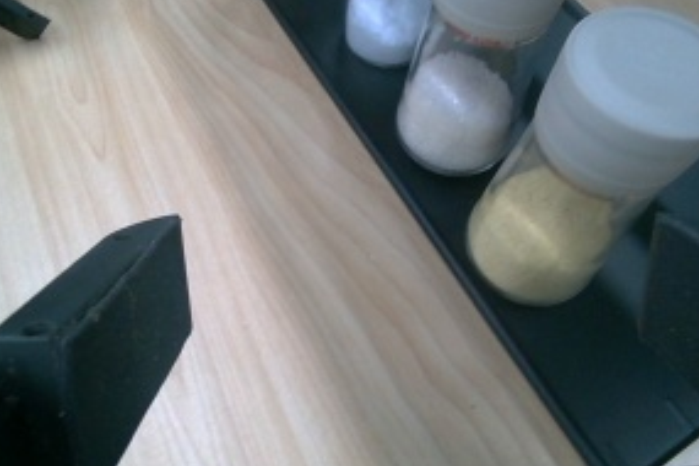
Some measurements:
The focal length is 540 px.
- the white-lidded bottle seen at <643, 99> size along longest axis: 0.134 m
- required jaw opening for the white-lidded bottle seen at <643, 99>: 0.052 m
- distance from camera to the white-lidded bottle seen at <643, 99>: 0.161 m
